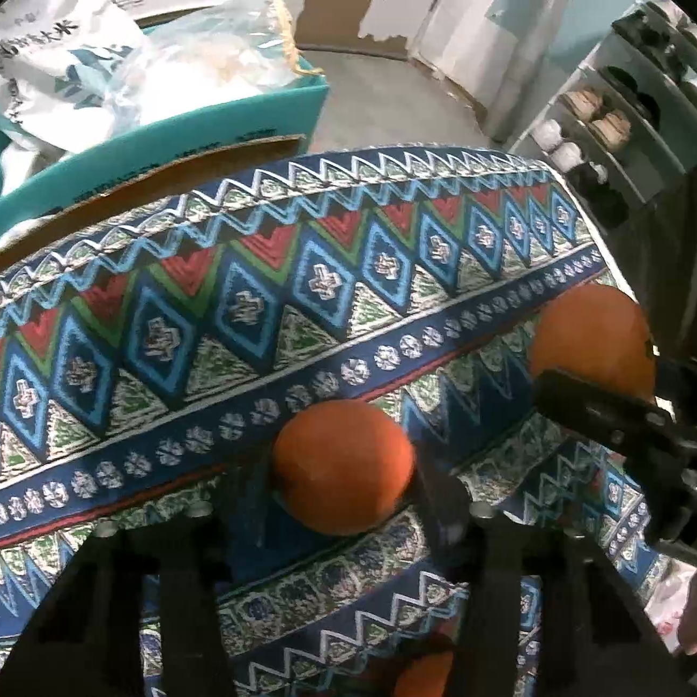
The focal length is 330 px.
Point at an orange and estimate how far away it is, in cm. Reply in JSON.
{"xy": [345, 460], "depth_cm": 9.1}
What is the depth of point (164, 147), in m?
0.186
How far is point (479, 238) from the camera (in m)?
0.172
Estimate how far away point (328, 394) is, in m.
0.135
